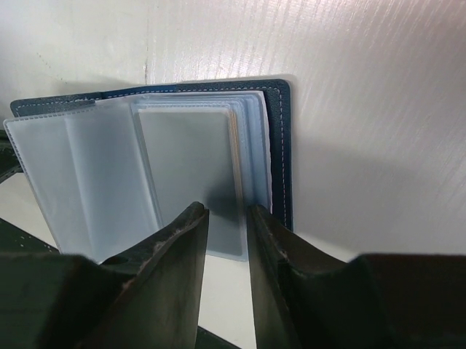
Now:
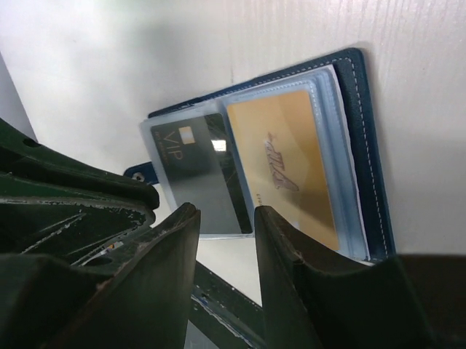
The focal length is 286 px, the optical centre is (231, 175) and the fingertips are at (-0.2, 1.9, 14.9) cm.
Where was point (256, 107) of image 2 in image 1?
[177, 117]
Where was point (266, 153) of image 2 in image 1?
[181, 164]
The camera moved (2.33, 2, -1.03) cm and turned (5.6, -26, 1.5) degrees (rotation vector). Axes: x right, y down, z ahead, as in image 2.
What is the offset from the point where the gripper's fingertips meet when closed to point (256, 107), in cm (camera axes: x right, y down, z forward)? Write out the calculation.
Match in image 1: (177, 117)
Lens distortion: small
Without the rotation = (177, 117) rotated by (-5.6, 26, -1.5) degrees = (308, 145)
Shift in x = 308 - 256 = 52 px
Pixels from centre = 308 - 231 = 77 px
Depth = (focal length * move right - pixels from centre * move ahead) / shift = (286 * 2.33 - 77 * (-1.03)) / 52 = (666.38 - (-79.31)) / 52 = 745.69 / 52 = 14.3 cm
Right of the camera = (x - centre x) * depth / focal length = (256 - 231) * 14.3 / 286 = 1.2 cm
Down from the camera = (y - centre y) * depth / focal length = (107 - 175) * 14.3 / 286 = -3.4 cm
From the fingertips = (right, down, depth) - fingertips = (1.2, -3.4, 14.3) - (-0.2, 1.9, 14.9) = (1.4, -5.3, -0.6) cm
If I closed now, would that point be between the fingertips? no
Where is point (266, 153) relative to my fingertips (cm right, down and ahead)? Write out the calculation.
Match in image 1: (181, 164)
Lens distortion: small
Without the rotation = (181, 164) rotated by (-5.6, 26, -1.5) degrees = (314, 192)
Shift in x = 314 - 266 = 48 px
Pixels from centre = 314 - 231 = 83 px
Depth = (focal length * move right - pixels from centre * move ahead) / shift = (286 * 2.33 - 83 * (-1.03)) / 48 = (666.38 - (-85.49)) / 48 = 751.87 / 48 = 15.7 cm
Right of the camera = (x - centre x) * depth / focal length = (266 - 231) * 15.7 / 286 = 1.9 cm
Down from the camera = (y - centre y) * depth / focal length = (153 - 175) * 15.7 / 286 = -1.2 cm
From the fingertips = (right, down, depth) - fingertips = (1.9, -1.2, 15.7) - (-0.2, 1.9, 14.9) = (2.1, -3.1, 0.8) cm
If I closed now, would that point be between the fingertips? no
